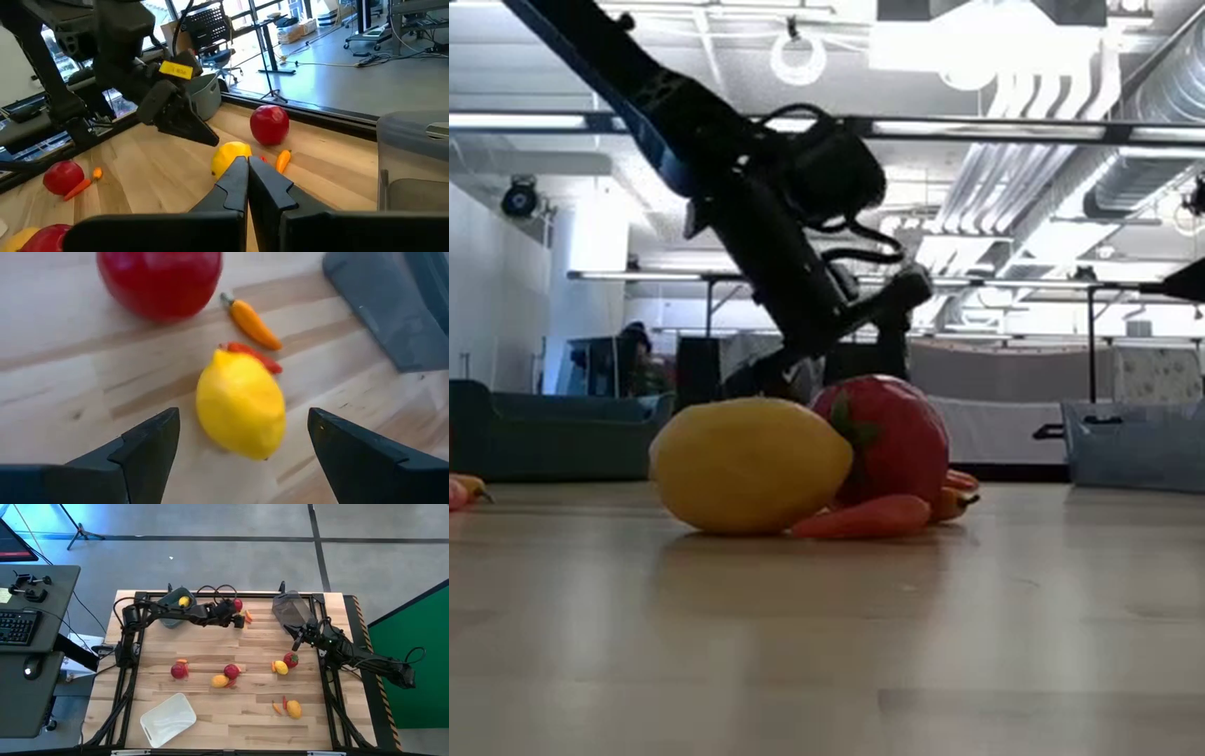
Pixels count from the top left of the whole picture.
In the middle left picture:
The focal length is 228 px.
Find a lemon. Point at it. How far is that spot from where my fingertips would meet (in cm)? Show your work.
Where the fingertips would meet: pixel (247, 419), depth ≈ 11.0 cm
Lemon: pixel (240, 407), depth ≈ 12.0 cm
Forward = object depth - fingertip depth = 12.0 - 11.0 = 1.0 cm
Right of the fingertips ≈ -0.3 cm
Down from the fingertips ≈ -0.5 cm
Distance = sqrt(forward^2 + right^2 + down^2) = sqrt(1.0^2 + (-0.3)^2 + (-0.5)^2) = 1.2 cm
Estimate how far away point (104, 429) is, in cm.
13.1
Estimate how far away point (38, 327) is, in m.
0.13
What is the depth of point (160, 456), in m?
0.08
